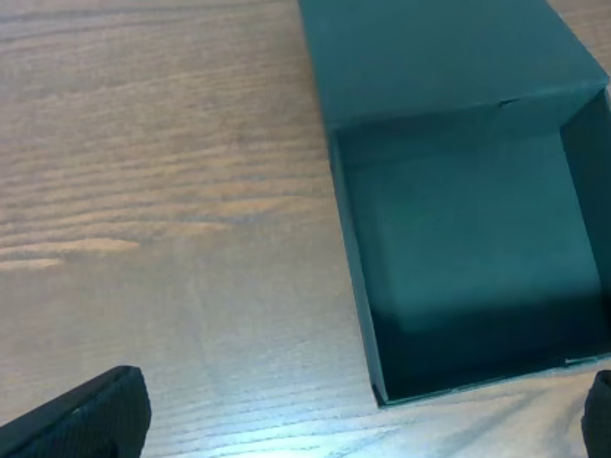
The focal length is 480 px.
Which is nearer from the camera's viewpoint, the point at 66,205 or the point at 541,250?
the point at 541,250

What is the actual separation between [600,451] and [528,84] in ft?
0.95

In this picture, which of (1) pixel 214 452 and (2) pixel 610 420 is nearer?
(2) pixel 610 420

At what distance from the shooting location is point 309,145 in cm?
40.1

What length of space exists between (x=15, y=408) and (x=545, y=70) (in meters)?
0.47

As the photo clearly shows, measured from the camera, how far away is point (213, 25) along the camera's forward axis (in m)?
0.43

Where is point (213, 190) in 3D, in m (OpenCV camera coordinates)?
(-0.074, -0.031, 0.401)

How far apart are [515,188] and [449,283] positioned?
0.322 ft

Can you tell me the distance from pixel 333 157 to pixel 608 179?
0.20 metres

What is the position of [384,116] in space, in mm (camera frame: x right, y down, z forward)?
(54, -76, 318)

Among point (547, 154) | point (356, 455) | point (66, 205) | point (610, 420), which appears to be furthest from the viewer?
point (66, 205)

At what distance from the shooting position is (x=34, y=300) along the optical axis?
39.8 cm

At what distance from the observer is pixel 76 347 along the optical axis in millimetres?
389

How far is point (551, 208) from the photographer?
37.3 cm

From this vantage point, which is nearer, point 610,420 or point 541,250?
point 610,420

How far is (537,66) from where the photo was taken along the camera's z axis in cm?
32.3

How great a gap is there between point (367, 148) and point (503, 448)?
251 millimetres

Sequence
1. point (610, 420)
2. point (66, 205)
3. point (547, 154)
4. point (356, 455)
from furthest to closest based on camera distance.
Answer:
point (66, 205)
point (547, 154)
point (356, 455)
point (610, 420)

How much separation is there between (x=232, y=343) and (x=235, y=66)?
9.15 inches

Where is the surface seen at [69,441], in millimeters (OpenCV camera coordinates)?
(-36, 32, 77)

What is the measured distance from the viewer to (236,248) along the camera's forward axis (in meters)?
0.39

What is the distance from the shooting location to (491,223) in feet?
1.23

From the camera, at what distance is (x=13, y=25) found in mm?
443
